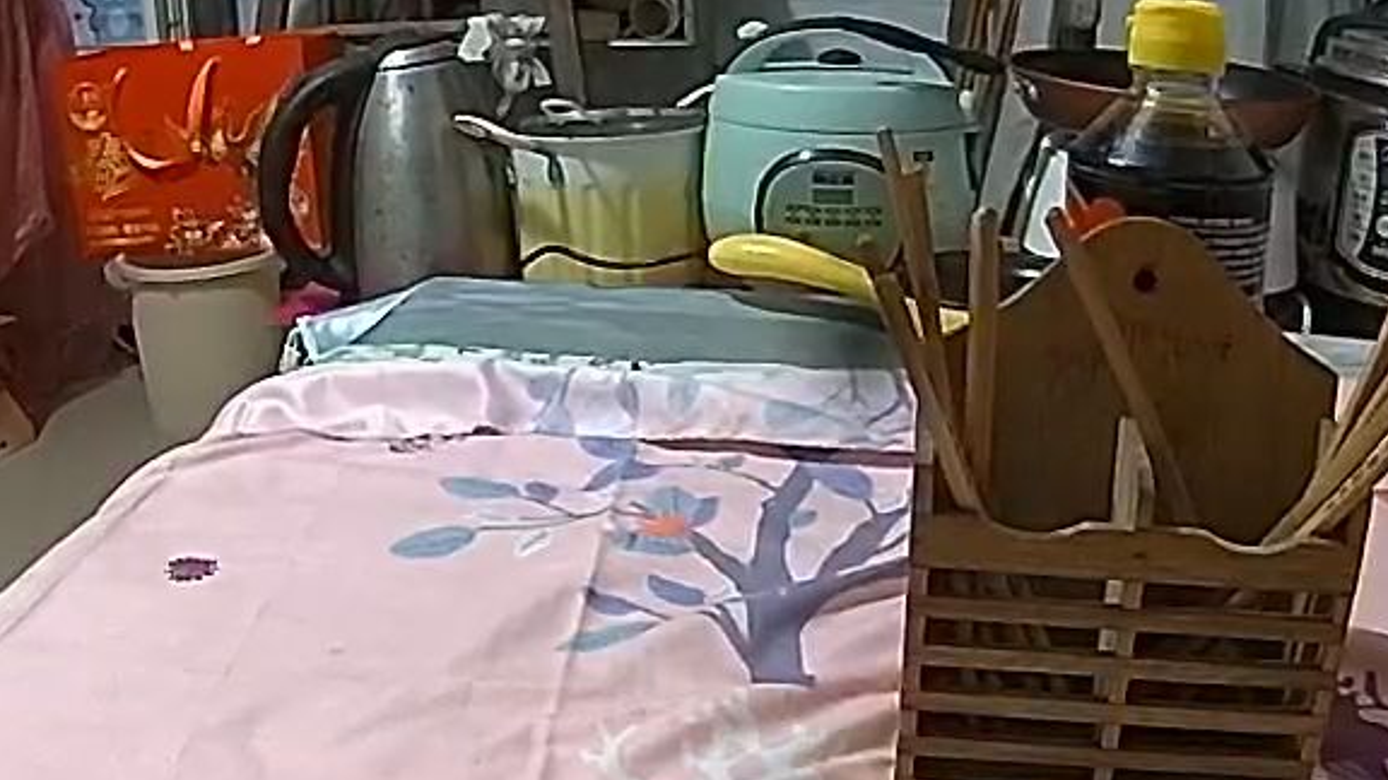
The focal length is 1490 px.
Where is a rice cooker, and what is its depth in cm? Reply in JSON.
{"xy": [806, 107], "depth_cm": 108.4}
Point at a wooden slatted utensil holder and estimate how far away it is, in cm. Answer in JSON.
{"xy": [1100, 684], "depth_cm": 43.9}
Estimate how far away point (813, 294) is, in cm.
103.1
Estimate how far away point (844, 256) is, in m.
1.064
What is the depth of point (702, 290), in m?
1.074
